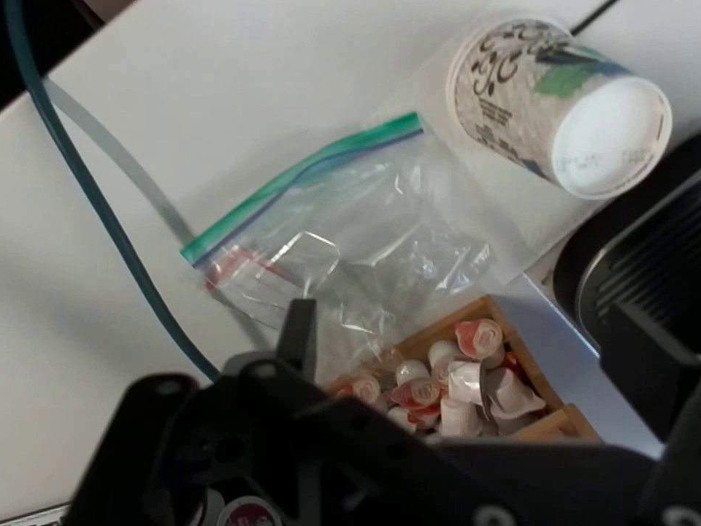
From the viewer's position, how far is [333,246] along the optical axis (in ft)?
1.282

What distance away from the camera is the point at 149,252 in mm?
370

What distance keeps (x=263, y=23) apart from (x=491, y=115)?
5.61 inches

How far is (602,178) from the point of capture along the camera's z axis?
0.265 metres

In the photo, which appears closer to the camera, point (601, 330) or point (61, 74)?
point (61, 74)

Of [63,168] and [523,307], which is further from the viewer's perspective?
[523,307]

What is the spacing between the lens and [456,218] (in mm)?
400

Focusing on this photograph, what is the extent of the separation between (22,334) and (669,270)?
1.603 ft

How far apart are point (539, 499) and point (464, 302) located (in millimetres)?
368

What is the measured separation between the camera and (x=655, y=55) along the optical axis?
36.6 centimetres

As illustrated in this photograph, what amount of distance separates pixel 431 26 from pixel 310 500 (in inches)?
12.02

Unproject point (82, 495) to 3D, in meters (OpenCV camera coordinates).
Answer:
(-0.040, 0.035, 0.081)

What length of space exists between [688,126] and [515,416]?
0.257 m

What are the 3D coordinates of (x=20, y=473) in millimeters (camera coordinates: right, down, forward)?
(-273, 174, 447)

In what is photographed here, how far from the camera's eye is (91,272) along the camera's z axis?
371 millimetres

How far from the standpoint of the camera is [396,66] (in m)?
0.339

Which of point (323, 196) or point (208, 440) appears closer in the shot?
point (208, 440)

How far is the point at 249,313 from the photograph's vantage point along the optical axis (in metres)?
0.405

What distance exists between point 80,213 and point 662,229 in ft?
1.350

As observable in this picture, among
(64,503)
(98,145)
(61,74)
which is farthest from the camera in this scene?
(64,503)

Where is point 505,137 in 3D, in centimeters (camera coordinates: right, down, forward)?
(8.4, -6.8, 29.1)

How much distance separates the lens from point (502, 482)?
86 millimetres

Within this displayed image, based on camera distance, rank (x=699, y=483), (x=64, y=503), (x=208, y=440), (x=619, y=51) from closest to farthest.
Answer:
1. (x=699, y=483)
2. (x=208, y=440)
3. (x=619, y=51)
4. (x=64, y=503)
